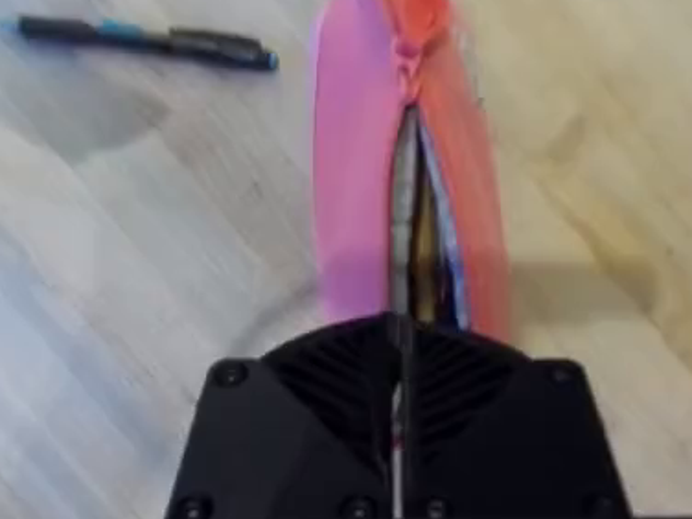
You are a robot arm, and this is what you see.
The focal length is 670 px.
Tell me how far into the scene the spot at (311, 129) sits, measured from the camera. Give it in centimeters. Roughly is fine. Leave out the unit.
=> 36
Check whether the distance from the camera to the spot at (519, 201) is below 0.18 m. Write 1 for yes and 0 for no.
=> 0
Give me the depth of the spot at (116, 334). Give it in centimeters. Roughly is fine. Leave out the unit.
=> 36
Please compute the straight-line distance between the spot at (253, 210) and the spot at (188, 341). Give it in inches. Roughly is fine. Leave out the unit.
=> 3
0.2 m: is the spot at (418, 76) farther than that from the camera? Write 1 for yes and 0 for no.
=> 1
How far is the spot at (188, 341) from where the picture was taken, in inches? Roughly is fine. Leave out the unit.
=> 14
